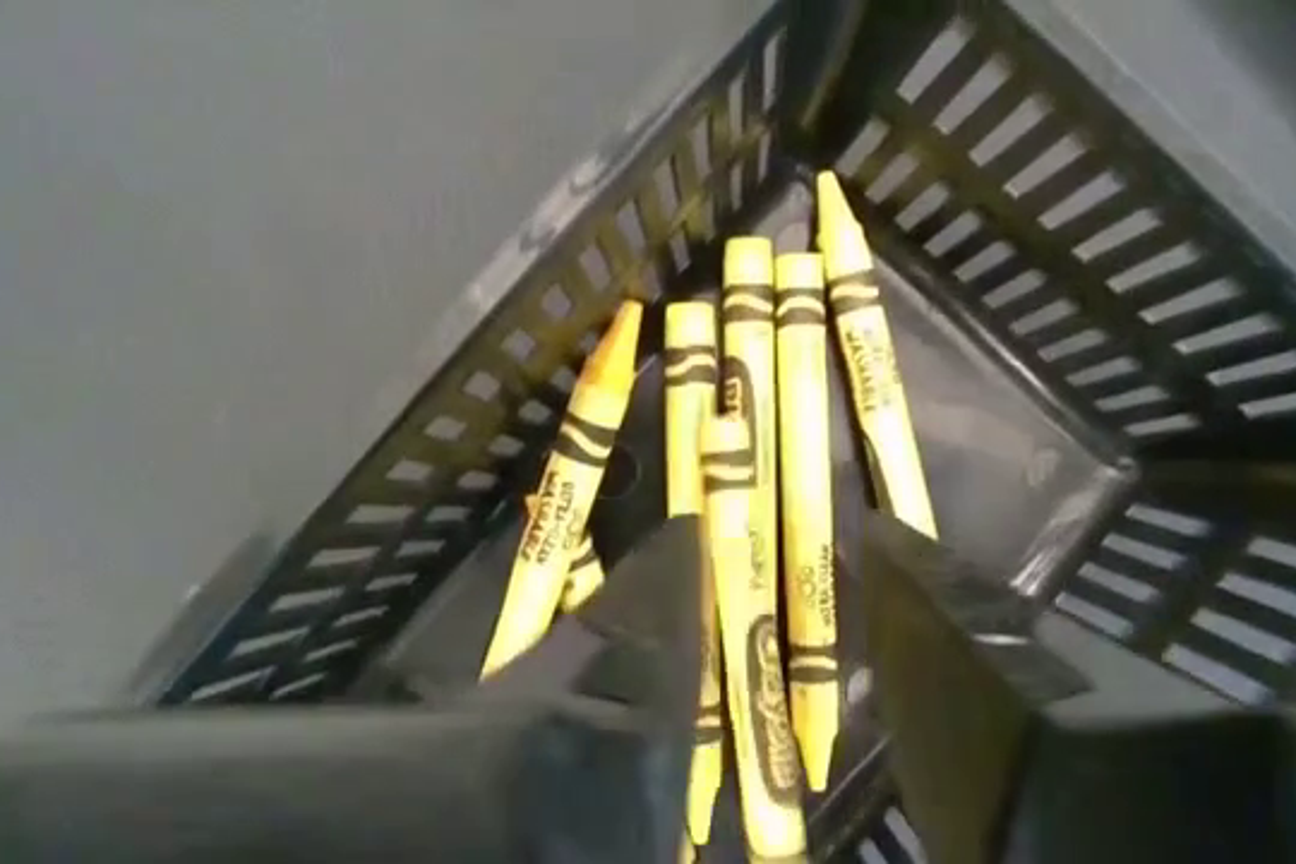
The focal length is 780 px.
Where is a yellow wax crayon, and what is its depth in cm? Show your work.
Position in the image: (798, 267)
Edges: (797, 255), (816, 788)
Size in the image = √((816 − 797)² + (788 − 255)²) = 533 px
Actual size ≈ 8.8 cm
Distance from the camera = focal length × actual size / size in the image = 780 × 8.8 / 533 = 12.9 cm
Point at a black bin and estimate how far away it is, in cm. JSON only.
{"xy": [1203, 481], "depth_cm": 13.1}
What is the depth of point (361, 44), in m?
0.136
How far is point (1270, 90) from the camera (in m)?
0.150
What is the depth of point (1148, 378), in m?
0.126
